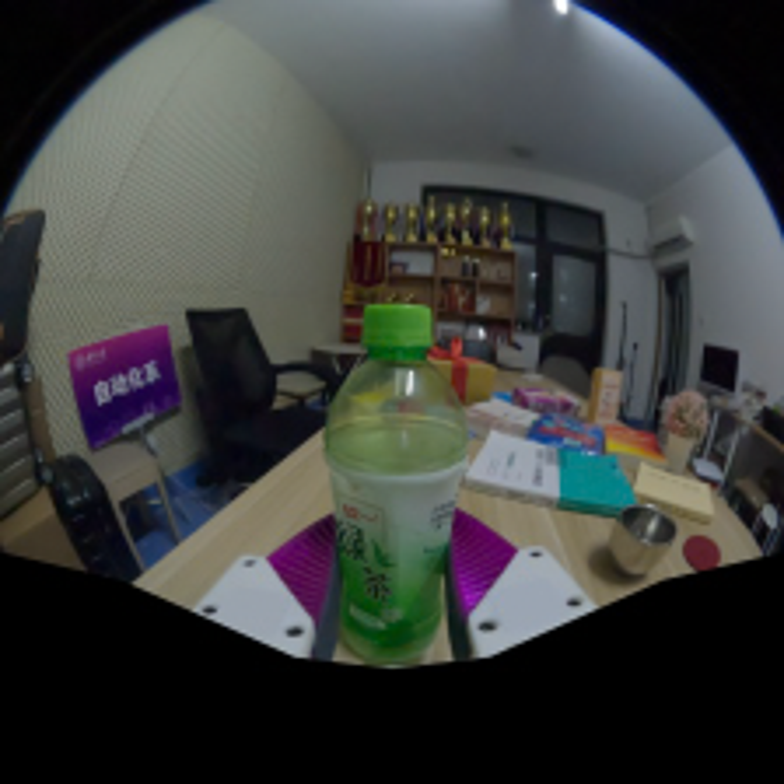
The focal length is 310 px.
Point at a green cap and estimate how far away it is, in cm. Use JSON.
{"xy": [400, 327], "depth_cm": 9.9}
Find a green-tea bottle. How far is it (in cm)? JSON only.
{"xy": [397, 474], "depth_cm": 9.0}
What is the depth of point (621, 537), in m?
0.202
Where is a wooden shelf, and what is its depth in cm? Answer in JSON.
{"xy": [442, 271], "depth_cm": 298.0}
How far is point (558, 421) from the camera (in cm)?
62.4
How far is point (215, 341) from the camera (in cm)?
117.2
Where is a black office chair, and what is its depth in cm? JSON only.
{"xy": [232, 379], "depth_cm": 121.0}
